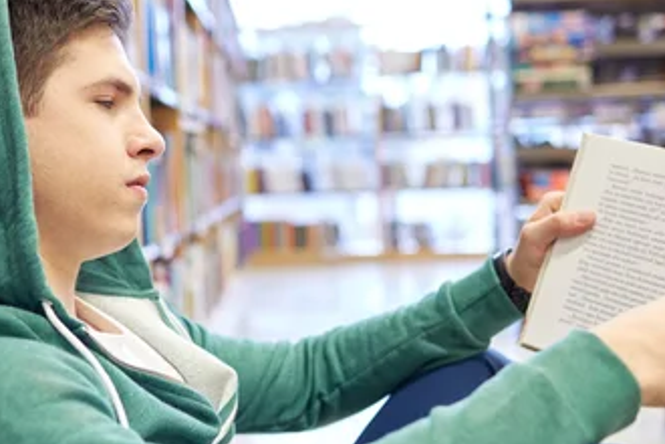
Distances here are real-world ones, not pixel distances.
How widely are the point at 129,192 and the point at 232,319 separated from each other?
3.29 metres

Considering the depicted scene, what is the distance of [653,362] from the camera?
71 cm

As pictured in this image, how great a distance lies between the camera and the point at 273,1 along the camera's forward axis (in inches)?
287

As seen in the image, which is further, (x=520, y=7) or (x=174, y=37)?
(x=520, y=7)

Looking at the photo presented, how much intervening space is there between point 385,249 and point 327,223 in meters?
0.47

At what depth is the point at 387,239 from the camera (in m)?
7.07

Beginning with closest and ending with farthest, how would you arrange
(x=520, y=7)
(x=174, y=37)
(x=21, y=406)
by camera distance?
(x=21, y=406)
(x=174, y=37)
(x=520, y=7)

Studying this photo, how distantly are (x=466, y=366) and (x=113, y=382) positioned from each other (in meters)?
0.45

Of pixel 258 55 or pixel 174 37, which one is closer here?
pixel 174 37

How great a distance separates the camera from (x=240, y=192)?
22.5 feet

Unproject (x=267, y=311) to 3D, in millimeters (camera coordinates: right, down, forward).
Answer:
(-304, 413, 4407)

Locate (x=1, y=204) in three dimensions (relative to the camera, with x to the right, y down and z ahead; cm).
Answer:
(-29, -1, 81)

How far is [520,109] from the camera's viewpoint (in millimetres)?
5389

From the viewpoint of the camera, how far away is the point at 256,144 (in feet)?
23.7

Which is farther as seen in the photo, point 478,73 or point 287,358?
point 478,73

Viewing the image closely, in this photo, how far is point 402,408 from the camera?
3.64ft

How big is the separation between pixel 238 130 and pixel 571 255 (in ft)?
19.0

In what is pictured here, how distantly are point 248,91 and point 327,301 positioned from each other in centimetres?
290

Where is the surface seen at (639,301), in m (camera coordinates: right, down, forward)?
(0.32, 0.08, 1.03)

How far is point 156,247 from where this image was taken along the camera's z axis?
2431 millimetres

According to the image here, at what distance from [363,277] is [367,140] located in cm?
160

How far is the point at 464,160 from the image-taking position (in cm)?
715

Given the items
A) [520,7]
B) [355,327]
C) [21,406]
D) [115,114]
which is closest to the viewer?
[21,406]
